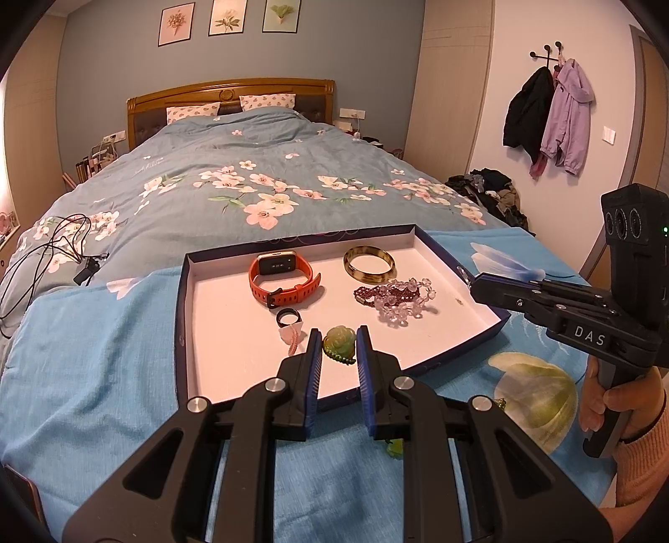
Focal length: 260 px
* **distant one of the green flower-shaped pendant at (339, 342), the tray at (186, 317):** tray
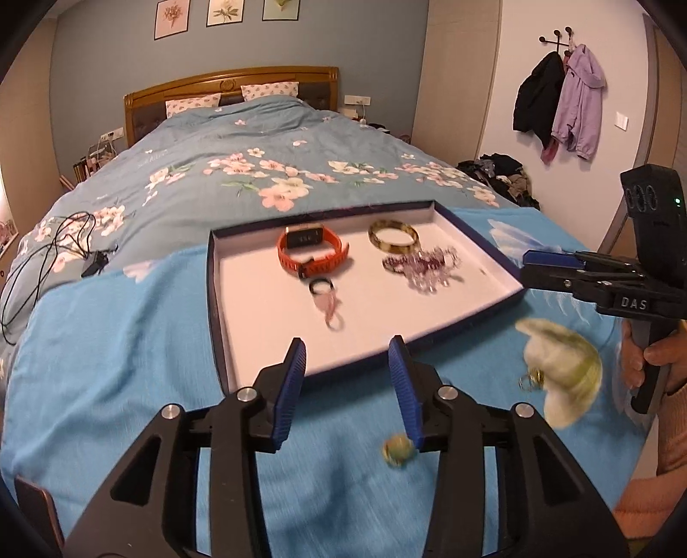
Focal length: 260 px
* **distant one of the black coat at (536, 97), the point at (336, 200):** black coat at (536, 97)
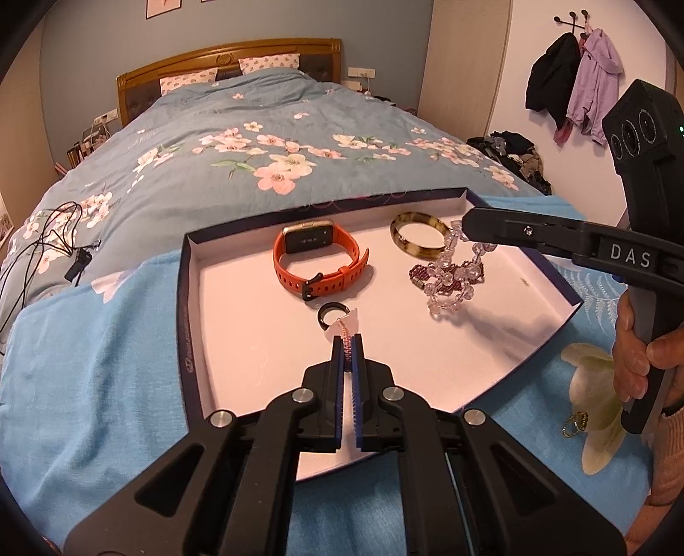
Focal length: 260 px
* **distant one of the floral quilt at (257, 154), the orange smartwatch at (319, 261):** floral quilt
